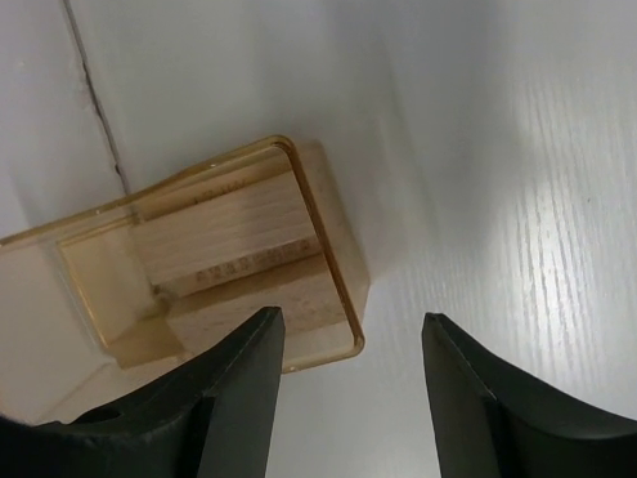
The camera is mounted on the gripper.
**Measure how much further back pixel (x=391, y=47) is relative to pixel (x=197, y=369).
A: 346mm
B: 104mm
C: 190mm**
B

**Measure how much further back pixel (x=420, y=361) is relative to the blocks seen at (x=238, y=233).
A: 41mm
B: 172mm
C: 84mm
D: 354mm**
A

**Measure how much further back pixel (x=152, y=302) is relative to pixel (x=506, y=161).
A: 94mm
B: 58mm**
B

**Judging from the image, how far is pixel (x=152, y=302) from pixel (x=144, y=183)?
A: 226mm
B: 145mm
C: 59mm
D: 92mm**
C

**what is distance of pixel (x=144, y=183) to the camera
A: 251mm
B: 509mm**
A

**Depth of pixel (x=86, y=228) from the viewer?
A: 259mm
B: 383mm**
A

